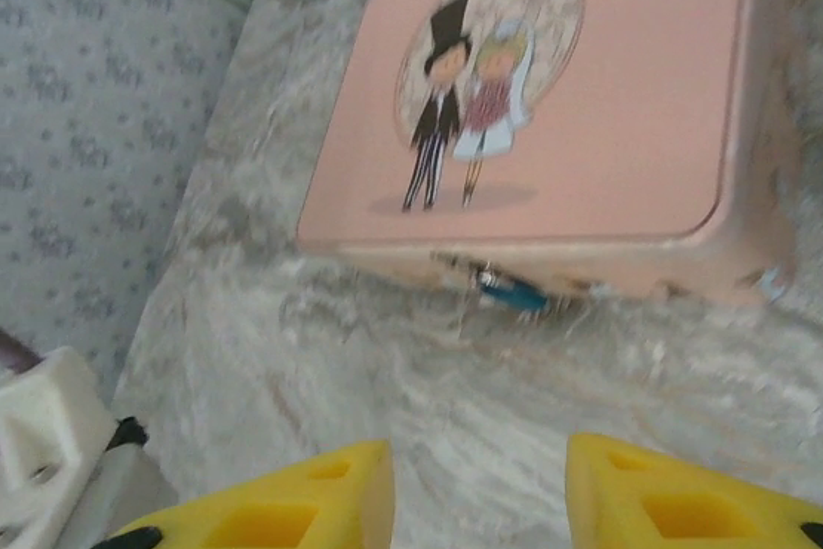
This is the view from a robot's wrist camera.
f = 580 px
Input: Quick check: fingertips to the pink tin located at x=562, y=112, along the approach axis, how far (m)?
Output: 0.163 metres
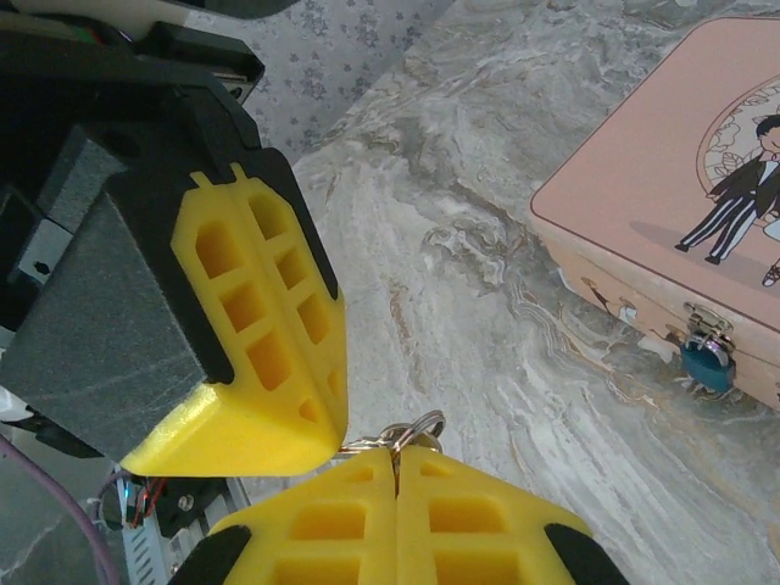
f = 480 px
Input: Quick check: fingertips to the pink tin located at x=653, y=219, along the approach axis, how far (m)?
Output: 0.169 metres
